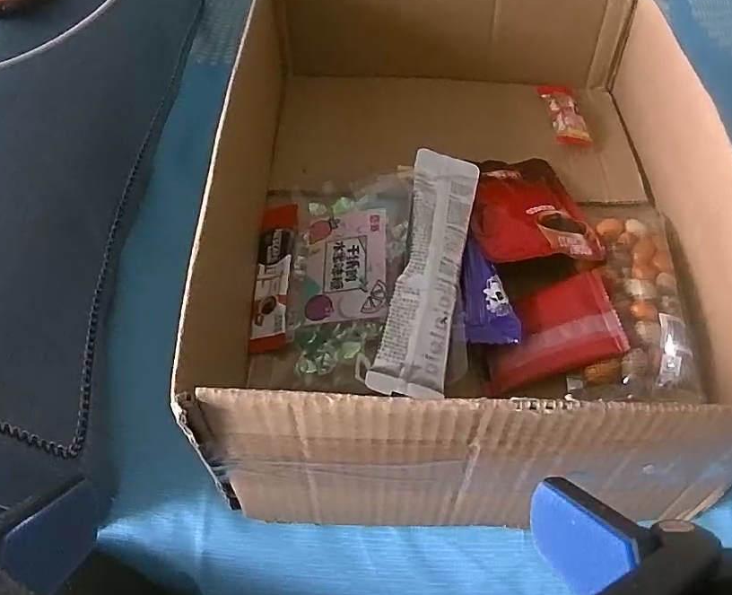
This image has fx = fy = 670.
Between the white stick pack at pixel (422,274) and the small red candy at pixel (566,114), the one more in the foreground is the white stick pack.
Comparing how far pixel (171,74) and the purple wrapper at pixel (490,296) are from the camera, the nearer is the purple wrapper at pixel (490,296).
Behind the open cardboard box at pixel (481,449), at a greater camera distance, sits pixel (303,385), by 3 in.
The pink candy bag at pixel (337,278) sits 16 in from the camera.
